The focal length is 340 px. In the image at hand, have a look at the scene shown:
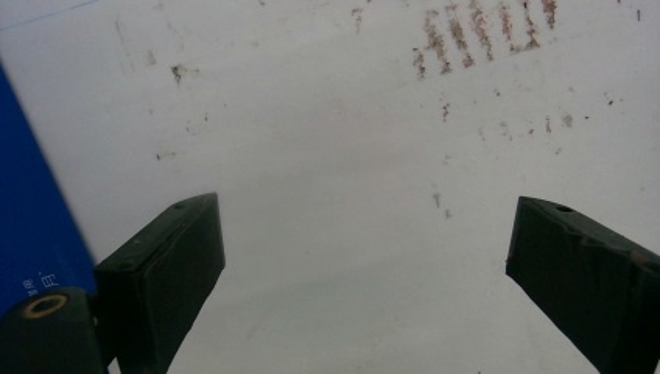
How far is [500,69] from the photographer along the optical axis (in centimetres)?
16.6

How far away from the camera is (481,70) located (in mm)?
166

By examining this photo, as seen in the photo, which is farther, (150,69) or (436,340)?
(436,340)

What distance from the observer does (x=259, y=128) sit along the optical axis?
0.17 metres

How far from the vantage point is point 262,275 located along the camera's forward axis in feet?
0.60

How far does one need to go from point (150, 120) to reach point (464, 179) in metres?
0.16

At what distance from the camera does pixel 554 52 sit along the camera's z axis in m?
0.17

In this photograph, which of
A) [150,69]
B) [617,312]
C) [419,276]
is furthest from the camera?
[419,276]

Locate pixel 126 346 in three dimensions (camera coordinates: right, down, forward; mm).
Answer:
(-38, 29, 62)

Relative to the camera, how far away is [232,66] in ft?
0.54

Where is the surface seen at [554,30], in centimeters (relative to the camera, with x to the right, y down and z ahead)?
(10.9, -7.6, 16.3)

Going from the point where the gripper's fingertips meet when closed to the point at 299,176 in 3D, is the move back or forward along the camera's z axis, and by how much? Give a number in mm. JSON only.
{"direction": "forward", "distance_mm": 60}

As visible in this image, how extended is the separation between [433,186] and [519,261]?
0.294ft

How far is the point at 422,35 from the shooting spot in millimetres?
162

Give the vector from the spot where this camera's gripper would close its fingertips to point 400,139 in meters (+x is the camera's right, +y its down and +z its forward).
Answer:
(0.026, -0.032, 0.058)

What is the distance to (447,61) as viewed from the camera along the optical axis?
165 millimetres

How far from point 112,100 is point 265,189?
0.09 meters

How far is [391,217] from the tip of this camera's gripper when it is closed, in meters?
0.07

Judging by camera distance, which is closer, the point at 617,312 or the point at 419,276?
the point at 617,312

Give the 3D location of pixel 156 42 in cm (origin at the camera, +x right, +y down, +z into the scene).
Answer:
(-8.3, -6.9, 16.1)

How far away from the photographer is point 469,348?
0.635 feet

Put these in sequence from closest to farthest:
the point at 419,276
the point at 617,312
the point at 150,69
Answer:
the point at 617,312 → the point at 150,69 → the point at 419,276

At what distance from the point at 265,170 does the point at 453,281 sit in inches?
4.67

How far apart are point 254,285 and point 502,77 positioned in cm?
16.8

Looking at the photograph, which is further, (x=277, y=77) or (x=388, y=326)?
(x=388, y=326)

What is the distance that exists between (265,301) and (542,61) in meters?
0.19

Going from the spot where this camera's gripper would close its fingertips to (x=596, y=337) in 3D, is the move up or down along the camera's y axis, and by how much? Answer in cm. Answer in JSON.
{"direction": "down", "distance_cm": 2.2}
